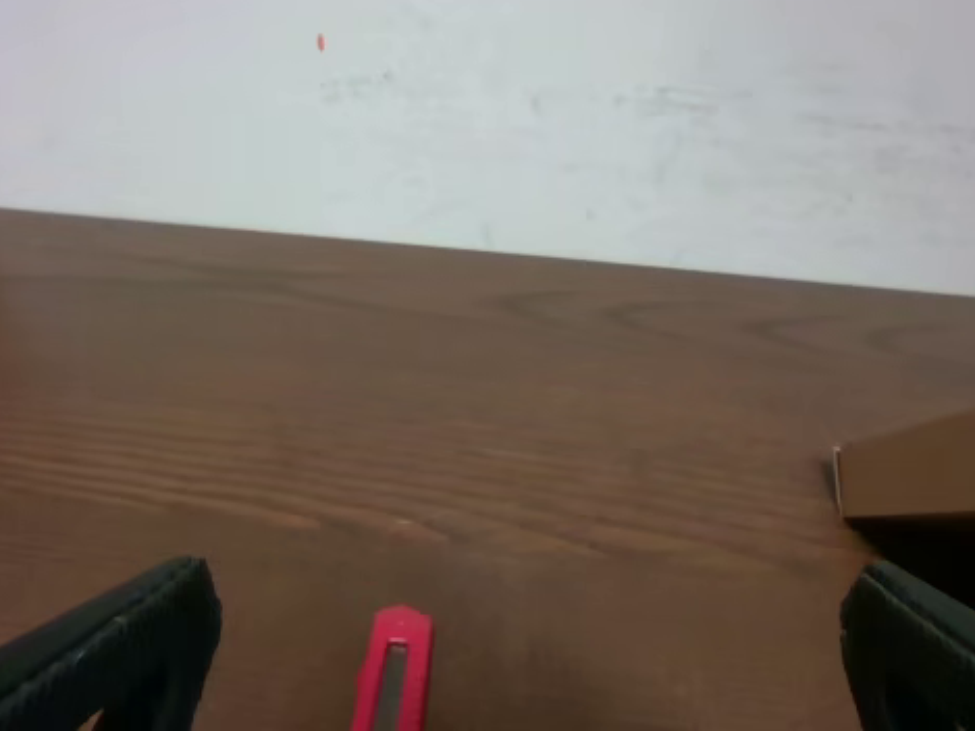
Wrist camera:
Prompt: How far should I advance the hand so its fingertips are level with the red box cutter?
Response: 0.106 m

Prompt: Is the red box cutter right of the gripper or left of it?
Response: left

